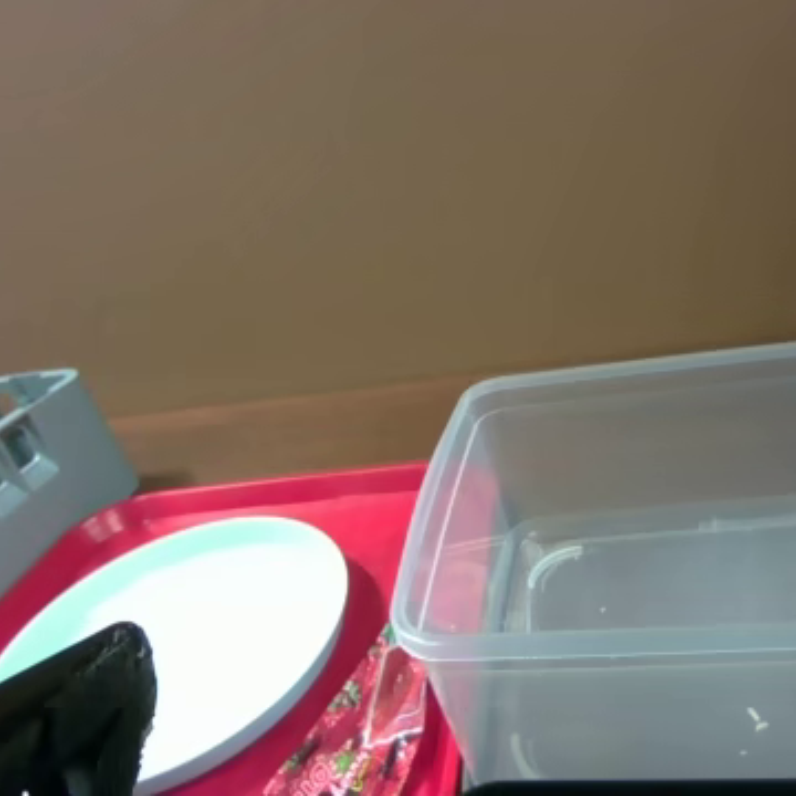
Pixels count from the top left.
(1) Estimate depth: the red tray at column 359, row 500. Give it in centimetres. Return JSON.
Solution: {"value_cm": 47.4}
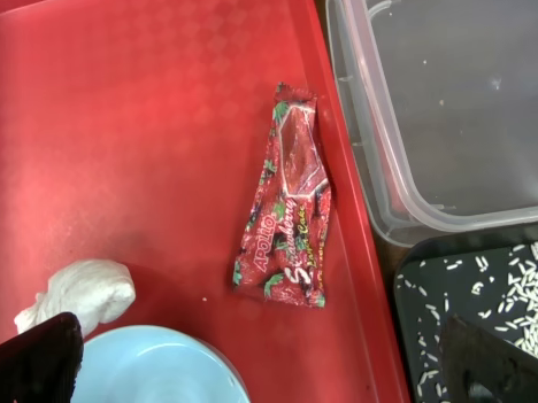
(2) Estimate depth: the black tray at column 489, row 242. Give it in centimetres. Return JSON.
Solution: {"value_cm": 21.2}
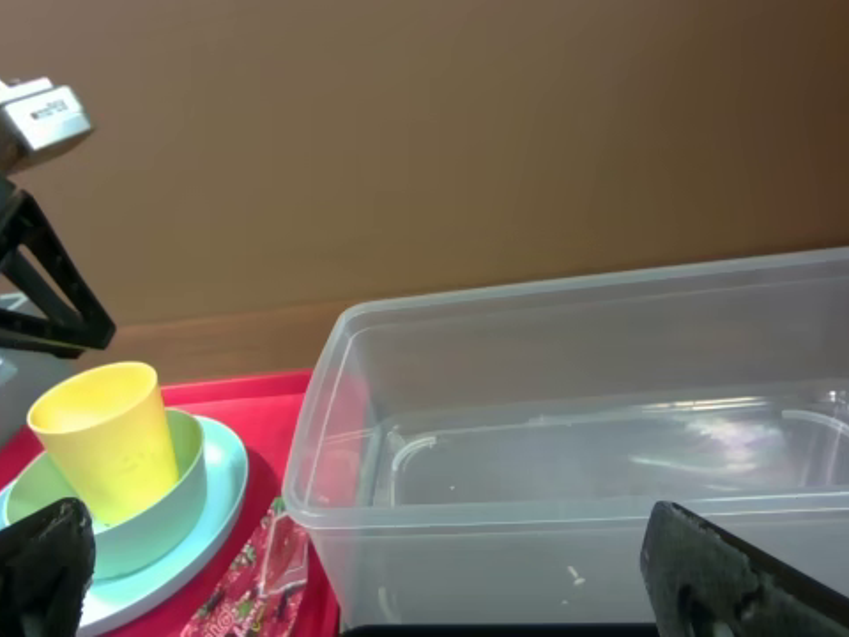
(3) Estimate depth: the plate at column 122, row 598. Give it in centimetres. Return JSON.
Solution: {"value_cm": 29.5}
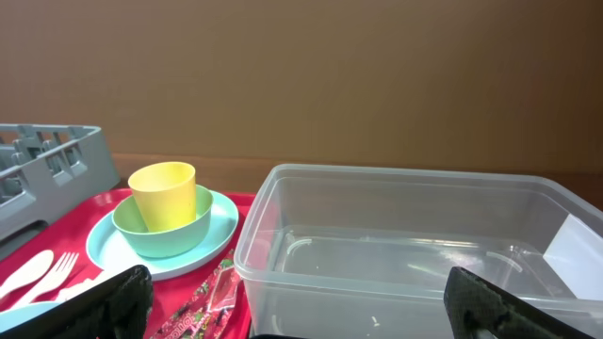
(4) Estimate depth: the yellow cup at column 160, row 196. Give it in centimetres. Return JSON.
Solution: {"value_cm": 33.4}
